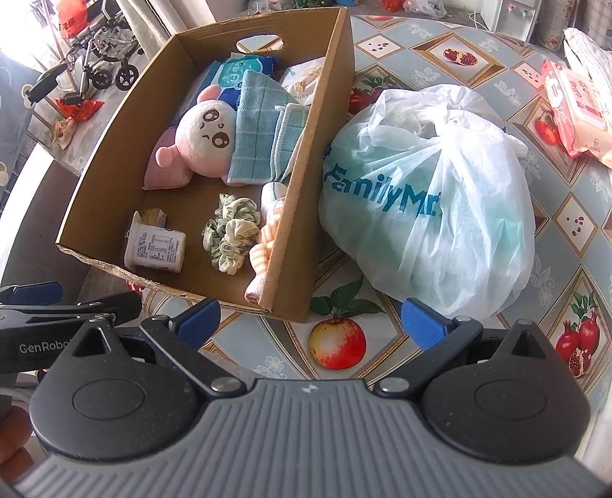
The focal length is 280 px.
What's the range from the camera to the point at (453, 77)? Reply in plain English. Answer: Along the camera's viewing axis, the point at (453, 77) is 13.7 inches out.
What's the range from the camera to the point at (246, 143)? Reply in plain English. Answer: Along the camera's viewing axis, the point at (246, 143) is 11.8 inches out.
What's the range from the camera to the point at (488, 254)? Reply in plain English. Answer: Along the camera's viewing axis, the point at (488, 254) is 7.0 inches out.
What's the range from the camera to the point at (381, 300)? Reply in plain English. Answer: Along the camera's viewing axis, the point at (381, 300) is 10.8 inches out.
What's the range from the camera to the point at (177, 17)? Reply in plain English. Answer: Along the camera's viewing axis, the point at (177, 17) is 41.8 inches out.
What's the range from the camera to the point at (375, 193)? Reply in plain English. Answer: Along the camera's viewing axis, the point at (375, 193) is 8.6 inches out.
Tell me the distance from the viewpoint to the point at (207, 404). Reply in plain English. Answer: The distance from the camera to the point at (207, 404) is 2.0 inches.
What is the Euclidean distance between the point at (488, 254) and the point at (177, 17)? Reply in plain English. Answer: Taking depth into account, the point at (488, 254) and the point at (177, 17) are 67.5 inches apart.
